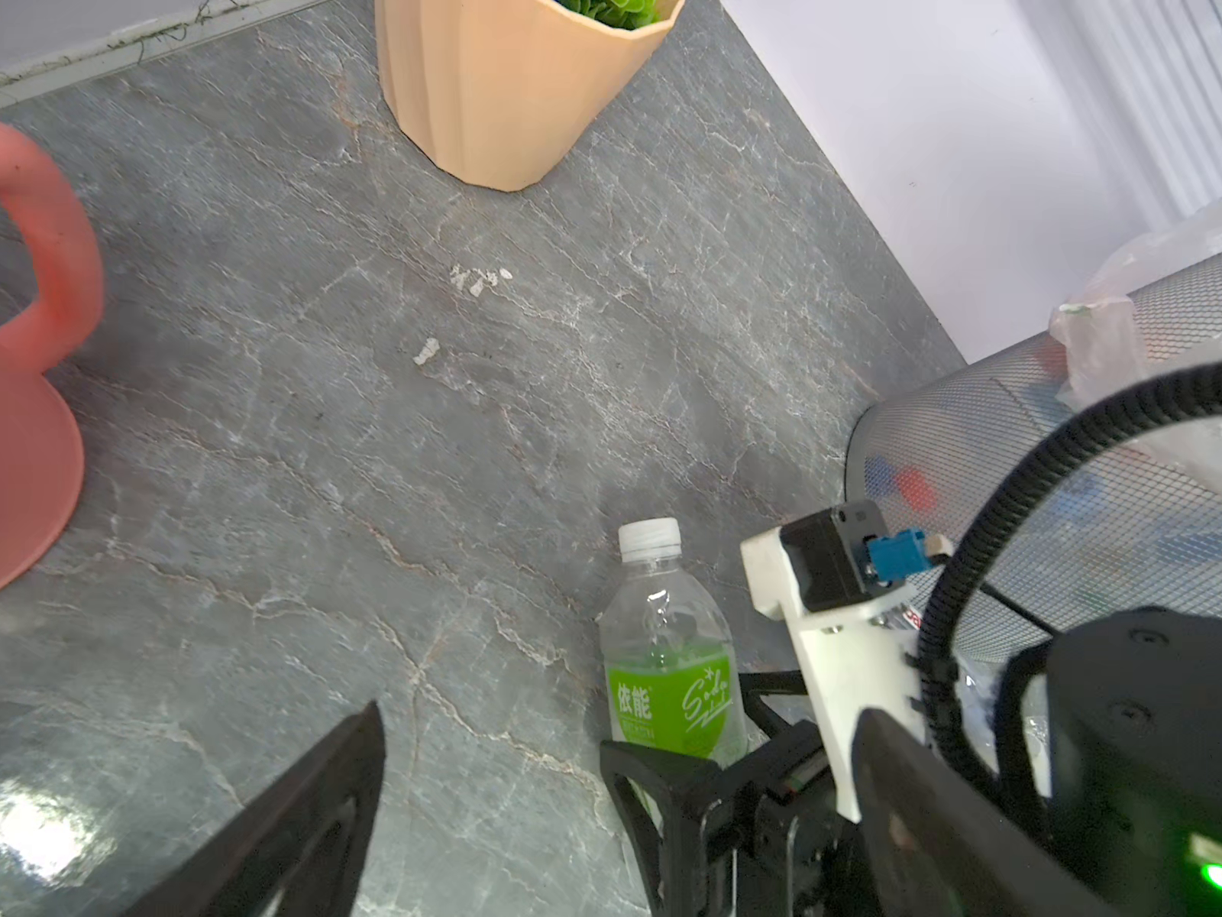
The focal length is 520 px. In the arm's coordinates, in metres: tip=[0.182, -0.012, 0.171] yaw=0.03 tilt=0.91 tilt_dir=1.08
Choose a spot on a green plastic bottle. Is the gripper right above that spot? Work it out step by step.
Green plastic bottle: at (664, 628)
Spot straight below the gripper: (398, 673)
Error right in the image ≈ 0.110 m
Error up in the image ≈ 0.017 m
Image right, in the arm's axes = (cos(yaw), sin(yaw)) = (cos(0.03), sin(0.03)) = (1.000, 0.030)
Image up, in the arm's axes = (-sin(yaw), cos(yaw)) = (-0.030, 1.000)
Move = error right × image right + error up × image up = 0.110 × (1.000, 0.030) + 0.017 × (-0.030, 1.000) = (0.109, 0.020) m
New position = tip + move = (0.182, -0.012) + (0.109, 0.020) = (0.291, 0.008) m
Length of the move = √(0.109² + 0.020²) = 0.111 m
Lined up (within 0.02 m)? 0.111 ≥ 0.02, so no
